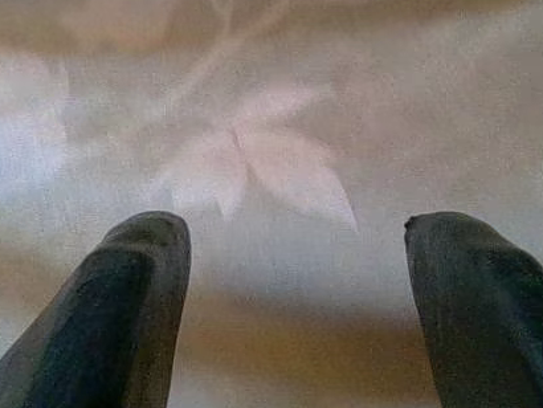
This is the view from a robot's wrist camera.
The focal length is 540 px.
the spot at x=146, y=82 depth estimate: 14 cm
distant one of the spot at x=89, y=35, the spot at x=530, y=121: the spot at x=89, y=35
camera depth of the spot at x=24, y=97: 15 cm
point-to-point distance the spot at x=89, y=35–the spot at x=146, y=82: 2 cm
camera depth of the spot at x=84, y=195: 14 cm
